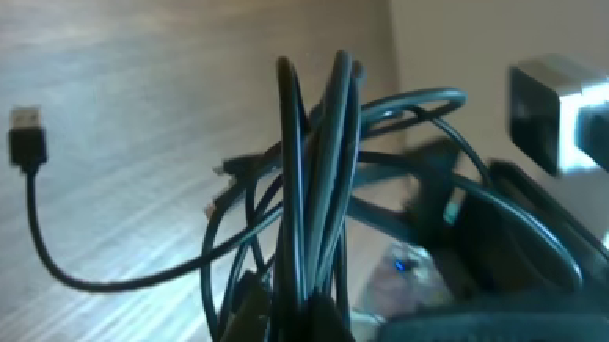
depth of pixel (250, 33)
Use inches. No need to be exact.
18 inches
Work out how far pixel (211, 54) is from the camera's viewpoint. Use inches. No need to be exact.
16 inches
Depth check: is pixel (499, 11) in front of pixel (190, 36) from the camera's point of view? Yes or no?
no
camera to pixel (200, 339) distance pls
Use inches. No need to be exact.
16 inches
